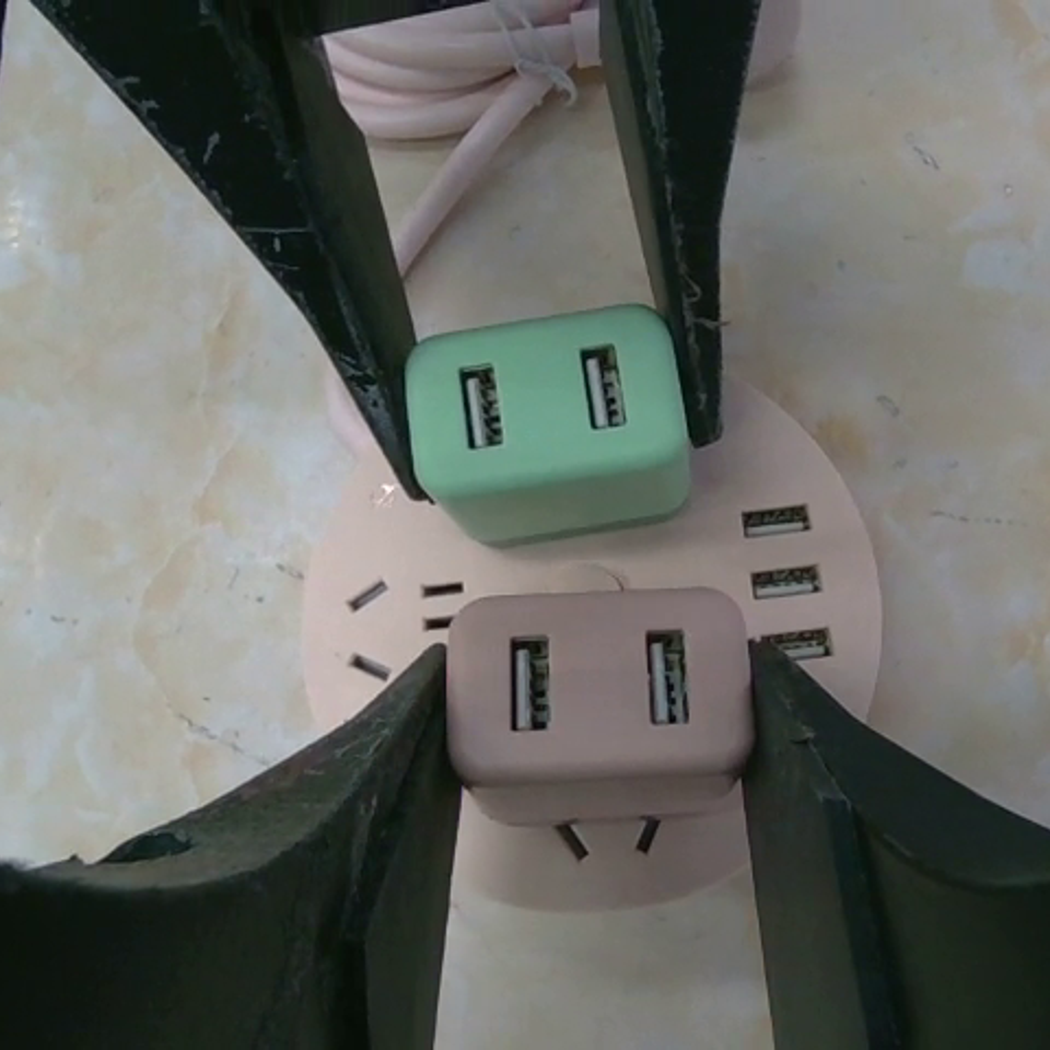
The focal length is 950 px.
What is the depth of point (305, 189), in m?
0.12
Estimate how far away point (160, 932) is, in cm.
4.6
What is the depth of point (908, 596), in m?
0.21
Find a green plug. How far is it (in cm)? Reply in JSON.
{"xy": [545, 403], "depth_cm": 13.7}
